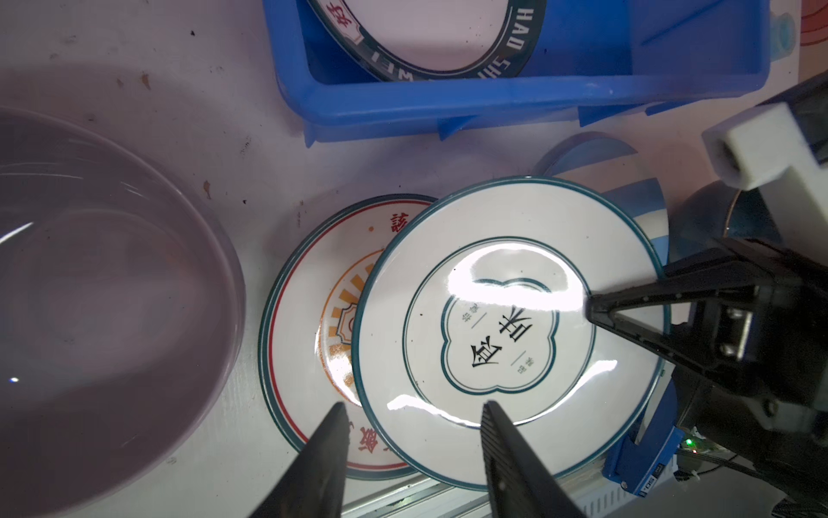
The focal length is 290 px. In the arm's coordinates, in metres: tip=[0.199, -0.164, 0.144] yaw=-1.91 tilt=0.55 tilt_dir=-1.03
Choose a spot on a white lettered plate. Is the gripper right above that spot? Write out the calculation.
White lettered plate: pixel (472, 328)
Spot straight below the gripper: (364, 344)
Error right in the image ≈ 0.071 m
Error up in the image ≈ 0.001 m
Image right, in the arm's axes = (cos(yaw), sin(yaw)) = (cos(-1.91), sin(-1.91)) = (-0.333, -0.943)
Image up, in the arm's axes = (-sin(yaw), cos(yaw)) = (0.943, -0.333)
Move = error right · image right + error up · image up = 0.071 · (-0.333, -0.943) + 0.001 · (0.943, -0.333) = (-0.023, -0.067) m
New position = tip + move = (0.199, -0.164) + (-0.023, -0.067) = (0.176, -0.231) m
Length of the move = √((-0.023)² + (-0.067)²) = 0.071 m
Lined up (within 0.02 m)? 0.071 ≥ 0.02, so no
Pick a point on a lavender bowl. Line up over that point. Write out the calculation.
Lavender bowl: pixel (122, 283)
Spot straight below the gripper: (364, 344)
Error right in the image ≈ -0.131 m
Error up in the image ≈ 0.031 m
Image right, in the arm's axes = (cos(yaw), sin(yaw)) = (cos(-1.91), sin(-1.91)) = (-0.333, -0.943)
Image up, in the arm's axes = (-sin(yaw), cos(yaw)) = (0.943, -0.333)
Move = error right · image right + error up · image up = -0.131 · (-0.333, -0.943) + 0.031 · (0.943, -0.333) = (0.073, 0.113) m
New position = tip + move = (0.199, -0.164) + (0.073, 0.113) = (0.272, -0.051) m
Length of the move = √(0.073² + 0.113²) = 0.135 m
Already lined up (within 0.02 m)? 0.135 ≥ 0.02, so no
